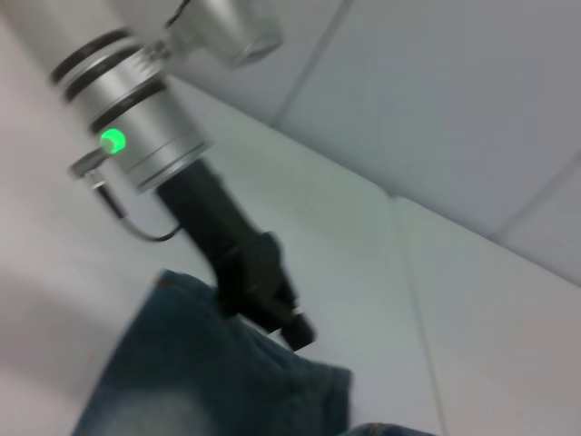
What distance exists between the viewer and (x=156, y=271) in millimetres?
455

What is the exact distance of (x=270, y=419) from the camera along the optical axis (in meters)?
0.398

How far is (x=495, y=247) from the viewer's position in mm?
835

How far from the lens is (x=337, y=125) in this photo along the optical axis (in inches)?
28.85

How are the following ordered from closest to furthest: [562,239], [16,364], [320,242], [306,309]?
[16,364] → [306,309] → [320,242] → [562,239]

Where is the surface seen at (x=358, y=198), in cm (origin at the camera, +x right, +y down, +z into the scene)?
(8.1, -2.7, 72.0)

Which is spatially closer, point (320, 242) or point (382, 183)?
point (320, 242)

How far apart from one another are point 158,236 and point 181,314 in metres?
0.096

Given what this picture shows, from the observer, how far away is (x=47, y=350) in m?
0.361

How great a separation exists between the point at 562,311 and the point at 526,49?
38.5 cm

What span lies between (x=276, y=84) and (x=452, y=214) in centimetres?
32.6

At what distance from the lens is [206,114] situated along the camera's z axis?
66.6cm

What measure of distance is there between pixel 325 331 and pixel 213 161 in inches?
8.95

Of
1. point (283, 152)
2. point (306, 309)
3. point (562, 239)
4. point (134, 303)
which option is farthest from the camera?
point (562, 239)

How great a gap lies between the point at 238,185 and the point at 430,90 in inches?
10.96

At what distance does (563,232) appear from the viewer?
2.697 ft

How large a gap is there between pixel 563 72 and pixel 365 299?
0.368 meters

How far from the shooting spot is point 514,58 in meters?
0.657

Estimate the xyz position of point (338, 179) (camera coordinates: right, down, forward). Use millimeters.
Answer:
(56, -53, 729)

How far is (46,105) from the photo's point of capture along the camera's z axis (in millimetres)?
526

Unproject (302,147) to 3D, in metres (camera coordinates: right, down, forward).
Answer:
(0.009, -0.096, 0.737)

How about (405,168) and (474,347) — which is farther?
(405,168)
